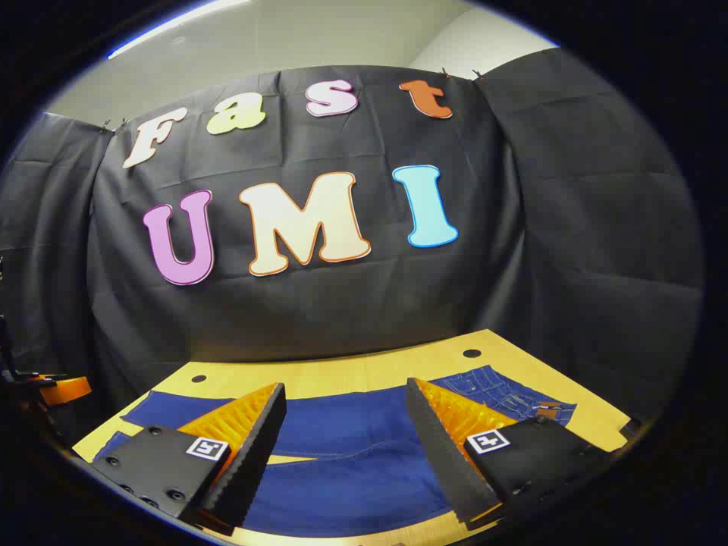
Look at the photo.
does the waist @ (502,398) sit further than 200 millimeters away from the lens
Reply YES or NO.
YES

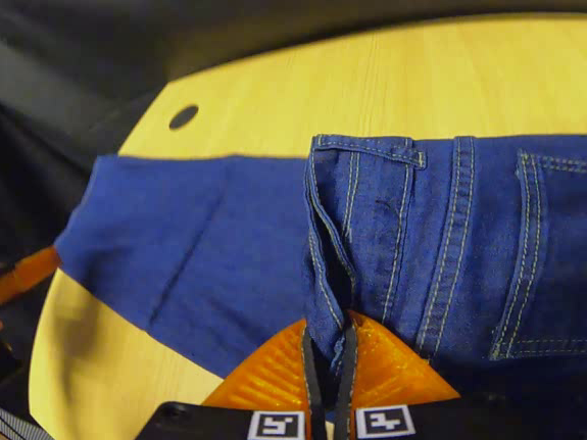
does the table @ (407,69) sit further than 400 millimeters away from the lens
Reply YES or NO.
NO

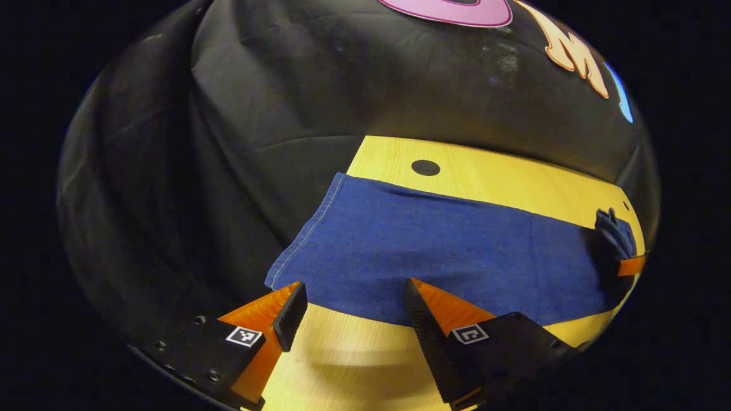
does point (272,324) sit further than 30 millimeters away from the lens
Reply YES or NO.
YES

